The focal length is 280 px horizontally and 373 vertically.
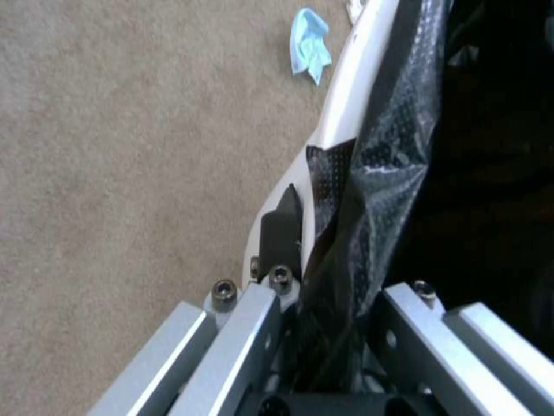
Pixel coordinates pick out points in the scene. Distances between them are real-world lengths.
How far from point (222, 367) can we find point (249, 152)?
361 millimetres

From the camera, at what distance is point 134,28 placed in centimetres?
38.4

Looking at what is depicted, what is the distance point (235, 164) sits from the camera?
0.40 meters

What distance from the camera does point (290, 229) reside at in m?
0.11

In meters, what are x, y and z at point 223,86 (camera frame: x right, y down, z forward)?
(-0.081, -0.135, 0.423)

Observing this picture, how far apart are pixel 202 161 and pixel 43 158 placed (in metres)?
0.17

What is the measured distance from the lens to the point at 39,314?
270 millimetres

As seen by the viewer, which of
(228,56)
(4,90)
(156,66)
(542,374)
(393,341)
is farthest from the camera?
(228,56)

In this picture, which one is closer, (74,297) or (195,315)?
(195,315)

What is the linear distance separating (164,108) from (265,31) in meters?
0.22

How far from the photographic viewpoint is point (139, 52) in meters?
0.38

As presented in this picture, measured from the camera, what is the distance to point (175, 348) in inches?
2.79

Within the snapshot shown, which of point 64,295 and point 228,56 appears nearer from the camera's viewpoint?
point 64,295

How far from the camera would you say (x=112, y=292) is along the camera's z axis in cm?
29.9

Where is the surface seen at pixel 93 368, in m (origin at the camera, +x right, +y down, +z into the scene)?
(-0.183, 0.121, 0.277)

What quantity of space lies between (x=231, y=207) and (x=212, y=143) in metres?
0.07

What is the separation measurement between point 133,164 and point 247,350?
32.5cm

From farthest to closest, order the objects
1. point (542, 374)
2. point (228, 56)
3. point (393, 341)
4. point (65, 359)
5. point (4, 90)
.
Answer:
point (228, 56), point (4, 90), point (65, 359), point (393, 341), point (542, 374)

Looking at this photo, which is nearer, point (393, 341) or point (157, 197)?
point (393, 341)

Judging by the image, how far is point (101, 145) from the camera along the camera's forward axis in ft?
1.08

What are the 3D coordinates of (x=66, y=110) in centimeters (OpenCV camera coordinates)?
(-24.5, -8.3, 32.3)

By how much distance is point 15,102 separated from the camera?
30.4cm

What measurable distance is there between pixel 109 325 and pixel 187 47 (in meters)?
0.30
